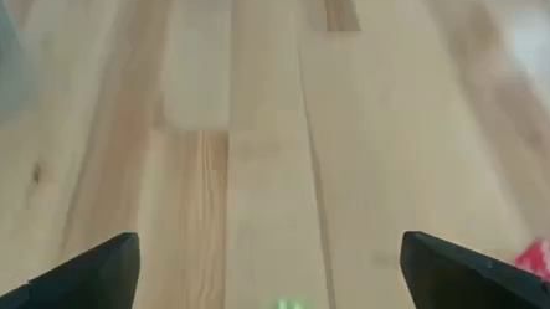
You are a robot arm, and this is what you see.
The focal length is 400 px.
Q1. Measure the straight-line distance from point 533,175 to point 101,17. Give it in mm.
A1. 288 mm

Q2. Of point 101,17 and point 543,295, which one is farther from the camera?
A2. point 101,17

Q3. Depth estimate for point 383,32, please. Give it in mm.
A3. 277 mm

